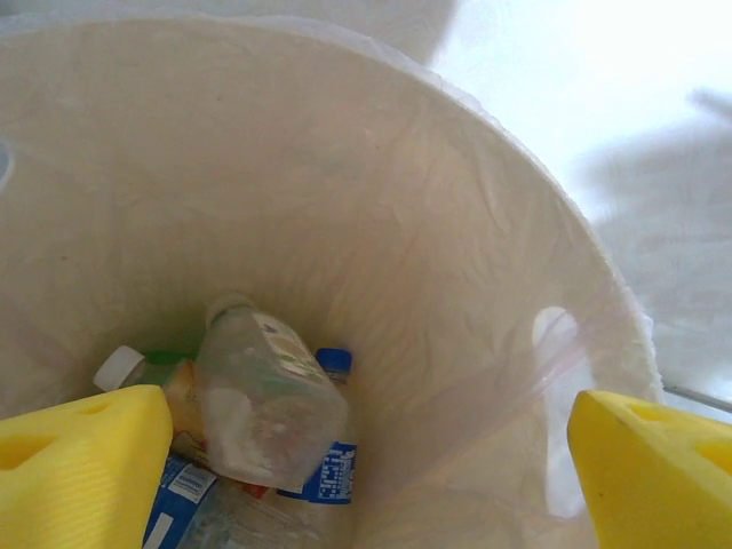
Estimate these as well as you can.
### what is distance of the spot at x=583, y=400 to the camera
It's about 4 inches away.

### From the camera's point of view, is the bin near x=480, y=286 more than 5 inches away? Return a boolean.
true

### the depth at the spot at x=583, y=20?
The spot at x=583, y=20 sits about 10 inches away.

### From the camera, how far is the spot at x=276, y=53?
It's roughly 8 inches from the lens.

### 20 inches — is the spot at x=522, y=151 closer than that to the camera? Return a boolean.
true

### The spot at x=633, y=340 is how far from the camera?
It's 6 inches away.

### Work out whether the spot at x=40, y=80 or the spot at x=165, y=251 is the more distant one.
The spot at x=165, y=251 is the farther one.

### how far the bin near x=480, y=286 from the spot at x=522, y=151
Estimated: 3 inches.

